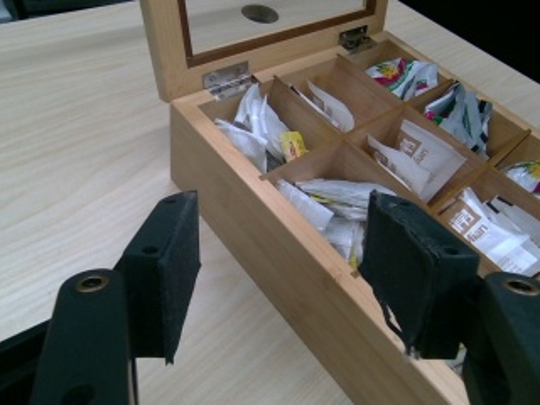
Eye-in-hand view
**Robot gripper fingers open to 40mm: is the metal hinge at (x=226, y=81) narrow enough to fit between them? (yes/no)**
yes

**Horizontally in the image, is the box at (x=323, y=51) on the left or the right of the metal hinge?**
right

**Relative to the metal hinge at (x=226, y=81), where is the lid at (x=210, y=36) along the camera's left/right, up/down and forward/back axes? In millimetres, please. Count right and down and forward as positive.**
-10, -26, -12

